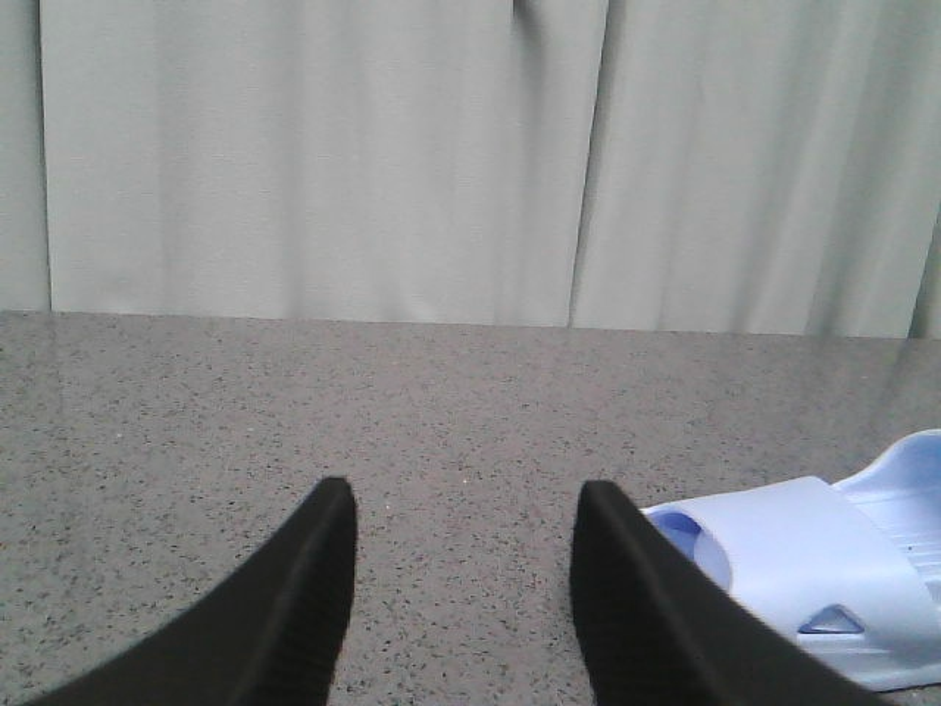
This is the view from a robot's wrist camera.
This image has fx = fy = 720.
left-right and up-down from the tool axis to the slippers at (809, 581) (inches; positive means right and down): [5.5, 5.1]
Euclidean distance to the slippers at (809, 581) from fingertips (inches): 9.3
